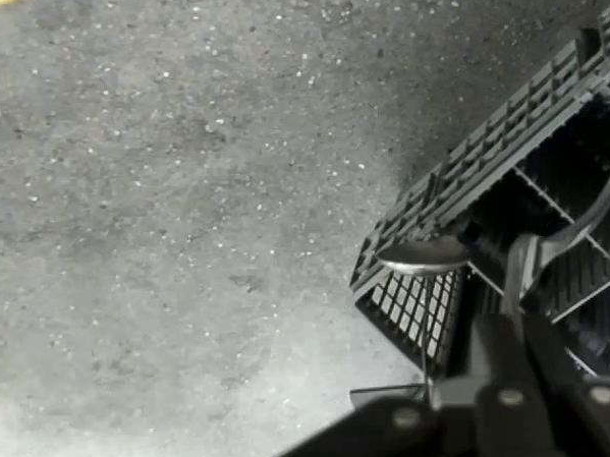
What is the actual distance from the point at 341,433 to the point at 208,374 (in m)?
0.486

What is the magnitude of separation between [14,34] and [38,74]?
0.026 m

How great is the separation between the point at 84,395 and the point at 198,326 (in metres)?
0.139

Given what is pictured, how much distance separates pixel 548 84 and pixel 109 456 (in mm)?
503

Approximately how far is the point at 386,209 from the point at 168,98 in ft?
0.498

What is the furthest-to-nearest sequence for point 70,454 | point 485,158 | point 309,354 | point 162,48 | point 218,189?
1. point 70,454
2. point 309,354
3. point 218,189
4. point 162,48
5. point 485,158

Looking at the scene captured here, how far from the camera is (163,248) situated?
53.6 cm

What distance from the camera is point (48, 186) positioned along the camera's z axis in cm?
53.6

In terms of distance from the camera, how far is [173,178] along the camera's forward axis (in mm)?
506

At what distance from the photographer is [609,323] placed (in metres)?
0.399

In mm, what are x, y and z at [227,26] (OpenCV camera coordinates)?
(-44, -116, 447)

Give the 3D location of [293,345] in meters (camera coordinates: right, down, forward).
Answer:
(-0.008, 0.087, 0.551)

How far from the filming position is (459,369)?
0.368 meters

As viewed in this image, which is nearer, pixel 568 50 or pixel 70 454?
pixel 568 50

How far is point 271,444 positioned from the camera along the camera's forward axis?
60.7 centimetres

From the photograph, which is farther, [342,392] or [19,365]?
[19,365]

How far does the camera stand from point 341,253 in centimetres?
50.2

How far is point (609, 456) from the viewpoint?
4.07 inches

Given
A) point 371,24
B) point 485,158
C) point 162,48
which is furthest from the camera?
point 162,48

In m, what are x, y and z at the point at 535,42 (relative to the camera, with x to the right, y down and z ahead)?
(0.125, -0.101, 0.405)

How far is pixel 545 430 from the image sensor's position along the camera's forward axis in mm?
111

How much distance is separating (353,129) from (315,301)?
0.133m
